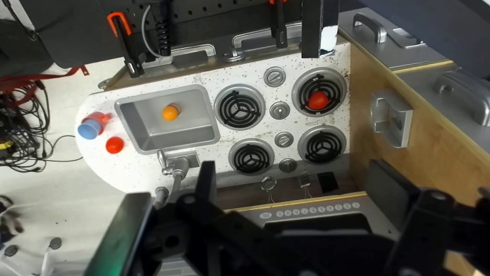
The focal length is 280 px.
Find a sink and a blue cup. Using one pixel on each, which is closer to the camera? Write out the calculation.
Sink: at (195, 115), depth: about 81.2 cm
Blue cup: at (89, 128), depth: about 69.6 cm
Compare the depths: 69.6 < 81.2
Closer: blue cup
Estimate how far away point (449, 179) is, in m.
0.394
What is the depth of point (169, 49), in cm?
51.3
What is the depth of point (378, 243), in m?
0.092
